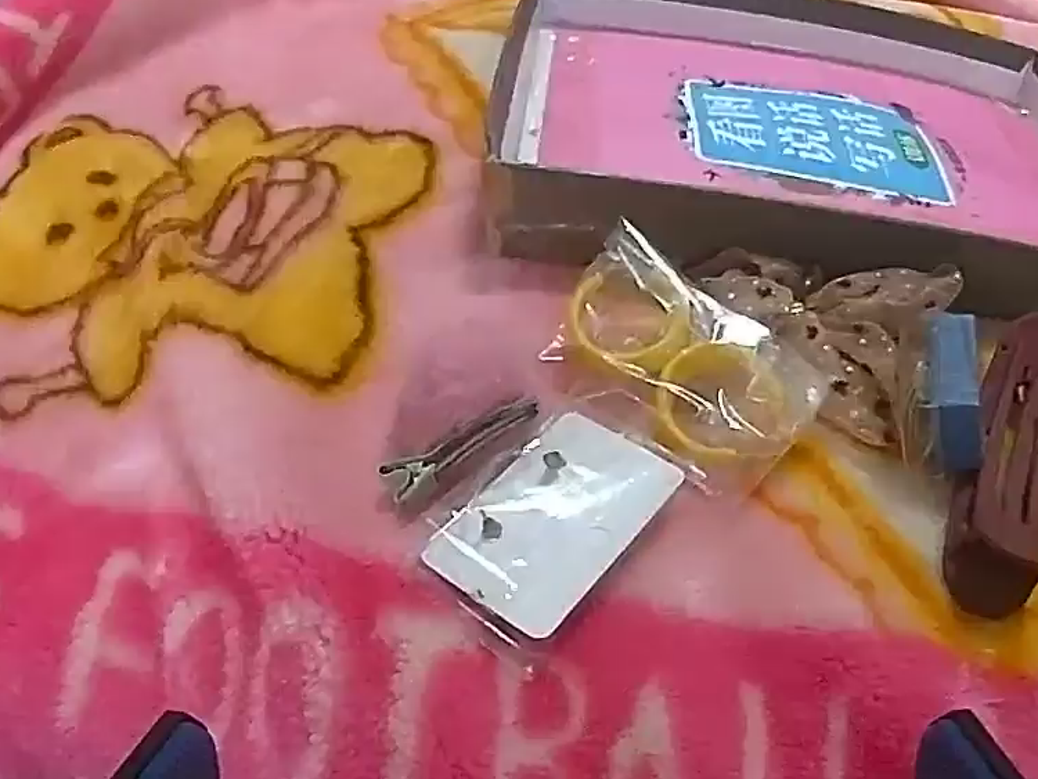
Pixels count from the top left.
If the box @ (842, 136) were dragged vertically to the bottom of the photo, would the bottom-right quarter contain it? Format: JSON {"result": "yes"}
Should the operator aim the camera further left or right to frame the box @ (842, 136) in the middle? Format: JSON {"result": "right"}
